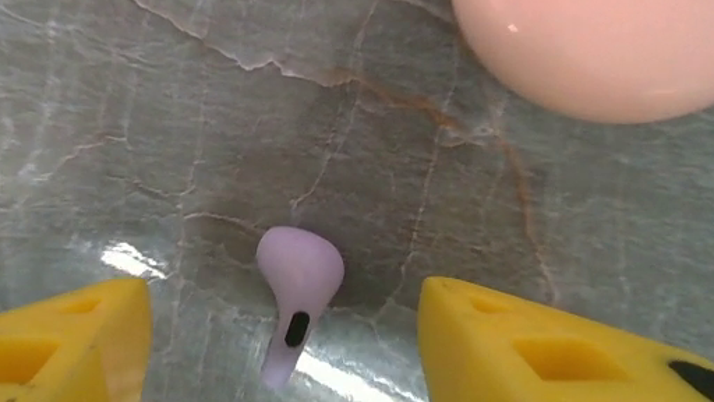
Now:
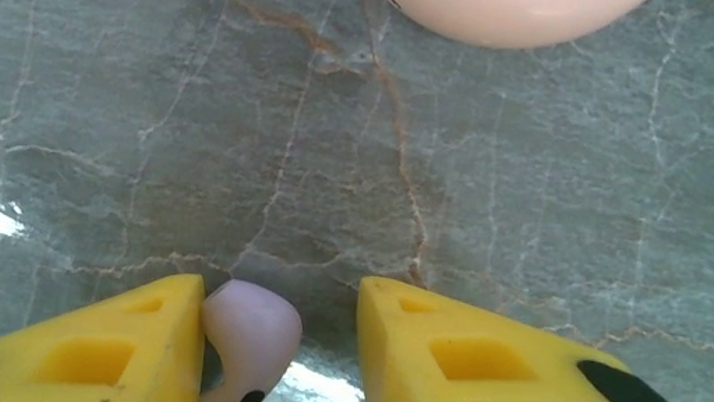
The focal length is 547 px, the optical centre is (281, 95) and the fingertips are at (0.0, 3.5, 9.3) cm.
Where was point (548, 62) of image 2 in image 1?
[670, 128]
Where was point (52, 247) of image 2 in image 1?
[221, 298]
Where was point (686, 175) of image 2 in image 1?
out of view
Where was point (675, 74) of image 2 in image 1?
out of view
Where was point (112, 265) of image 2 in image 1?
[271, 315]
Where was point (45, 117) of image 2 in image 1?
[214, 190]
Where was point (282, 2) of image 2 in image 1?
[408, 86]
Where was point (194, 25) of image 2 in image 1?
[333, 110]
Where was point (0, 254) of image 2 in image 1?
[181, 303]
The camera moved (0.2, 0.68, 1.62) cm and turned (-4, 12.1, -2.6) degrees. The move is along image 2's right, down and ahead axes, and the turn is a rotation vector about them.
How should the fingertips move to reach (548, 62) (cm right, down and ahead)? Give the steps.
Match in image 1: (670, 128)
Lens distortion: small
With the camera's turn undone = (670, 128) rotated by (4, -12.1, 2.6) degrees = (515, 101)
Disparity in y = 101 − 62 = 39 px
Pixels from centre = 101 − 95 = 6 px
Depth = (focal length × move down − pixels from centre × move ahead) / disparity = (547 × 0.68 − 6 × 1.62) / 39 = (371.96 − 9.72) / 39 = 362.24 / 39 = 9.3 cm
Right of the camera = (x − centre x) × depth / focal length = (548 − 281) × 9.3 / 547 = 4.5 cm
Down from the camera = (y − centre y) × depth / focal length = (62 − 95) × 9.3 / 547 = -0.6 cm
Offset = (right, down, depth) − fingertips = (4.5, -0.6, 9.3) − (0.0, 3.5, 9.3) = (4.5, -4.1, 0.0) cm
Would closing now pinch that exact spot? no
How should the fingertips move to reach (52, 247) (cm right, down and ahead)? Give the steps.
Match in image 1: (221, 298)
Lens distortion: small
With the camera's turn undone = (221, 298) rotated by (4, -12.1, 2.6) degrees = (94, 258)
Disparity in x = 94 − 52 = 42 px
Pixels from centre = 94 − 281 = -187 px
Depth = (focal length × move right − pixels from centre × move ahead) / disparity = (547 × 0.2 − (-187) × 1.62) / 42 = (109.4 − (-302.94)) / 42 = 412.34 / 42 = 9.8 cm
Right of the camera = (x − centre x) × depth / focal length = (52 − 281) × 9.8 / 547 = -4.1 cm
Down from the camera = (y − centre y) × depth / focal length = (247 − 95) × 9.8 / 547 = 2.7 cm
Offset = (right, down, depth) − fingertips = (-4.1, 2.7, 9.8) − (0.0, 3.5, 9.3) = (-4.1, -0.8, 0.5) cm
Would closing now pinch that exact spot? maybe
